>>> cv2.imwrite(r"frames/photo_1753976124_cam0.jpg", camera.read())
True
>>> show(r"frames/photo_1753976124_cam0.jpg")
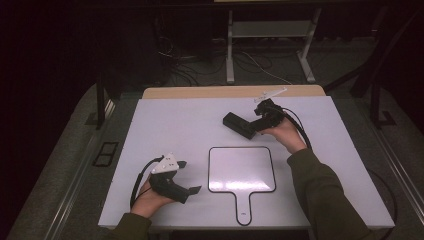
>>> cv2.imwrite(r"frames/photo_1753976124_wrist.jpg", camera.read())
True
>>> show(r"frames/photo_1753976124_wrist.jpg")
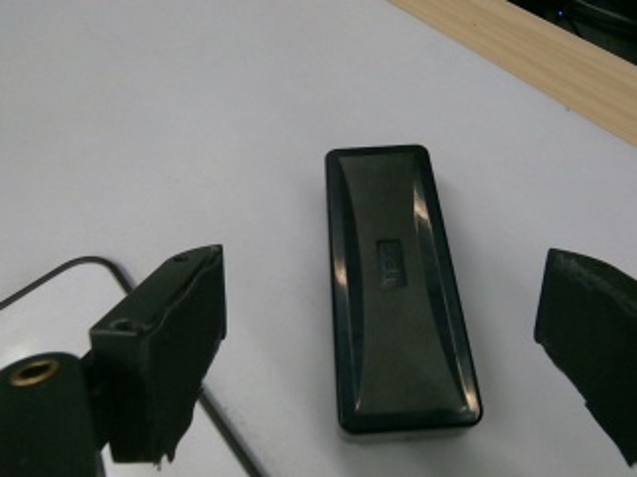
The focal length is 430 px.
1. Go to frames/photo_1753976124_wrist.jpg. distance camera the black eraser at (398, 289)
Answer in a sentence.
The depth is 168 mm.
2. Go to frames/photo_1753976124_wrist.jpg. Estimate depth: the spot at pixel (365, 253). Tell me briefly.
Looks like 177 mm.
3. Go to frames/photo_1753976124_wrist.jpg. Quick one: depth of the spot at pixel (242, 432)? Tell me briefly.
Around 168 mm.
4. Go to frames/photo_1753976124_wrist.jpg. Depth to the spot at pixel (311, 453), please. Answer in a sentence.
The spot at pixel (311, 453) sits about 162 mm away.
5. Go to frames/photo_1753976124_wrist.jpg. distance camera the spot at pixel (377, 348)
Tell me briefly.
157 mm, roughly.
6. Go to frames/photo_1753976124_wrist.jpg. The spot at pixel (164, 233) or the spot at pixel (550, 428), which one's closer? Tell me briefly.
The spot at pixel (550, 428), it seems.
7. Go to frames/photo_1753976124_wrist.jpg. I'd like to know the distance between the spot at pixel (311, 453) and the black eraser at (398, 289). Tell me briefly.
Estimated: 71 mm.
